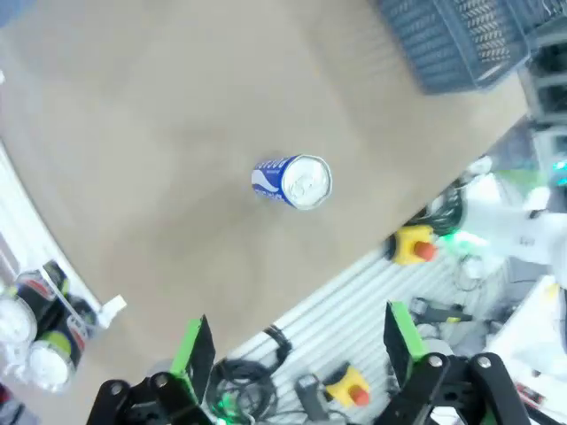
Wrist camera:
Input: If you stretched a string from pixel x=376, y=57 straight to pixel x=146, y=115, how long would it be? (Unit: cm) Leave out the unit.
Output: 33.8
Input: Of pixel x=392, y=215 and pixel x=146, y=115, which is a longer way from the camera?
Output: pixel x=392, y=215
Input: What's nearer the camera in this picture, pixel x=376, y=57 or pixel x=373, y=269?
Output: pixel x=376, y=57
Input: So how far is pixel x=397, y=405 from pixel x=270, y=96? (Unit: cm) Leave out the unit.
Output: 38.8
Input: What's the distance between pixel x=270, y=50 and pixel x=392, y=215? (Unit: cm) Leave out the unit.
Output: 30.6
Input: Quick one: depth of pixel x=270, y=50? (Unit: cm) Leave out the unit.
Output: 38.7
Input: Tell me which of pixel x=397, y=405 and pixel x=270, y=96 is more distant from the lens.
Output: pixel x=270, y=96
